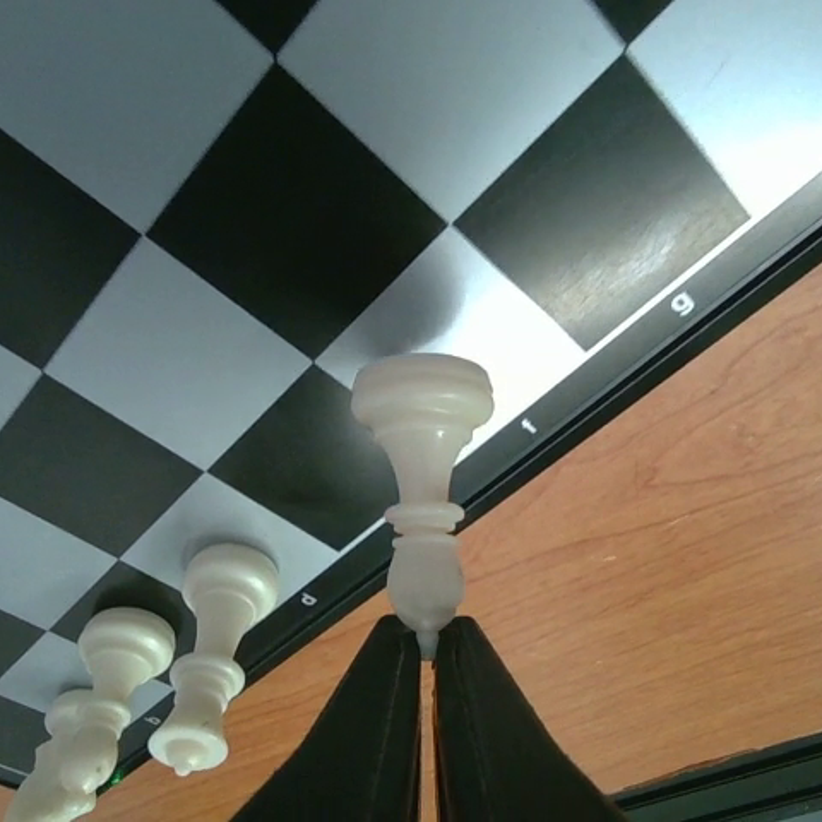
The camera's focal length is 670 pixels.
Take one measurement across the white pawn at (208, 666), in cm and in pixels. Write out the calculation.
True span ≈ 4.0 cm
Edges: (178, 773), (242, 547)
Span in the image = √((242 − 178)² + (773 − 547)²) = 235 px
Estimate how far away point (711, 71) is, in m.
0.09
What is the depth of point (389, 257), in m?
0.10
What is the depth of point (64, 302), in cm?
10.2
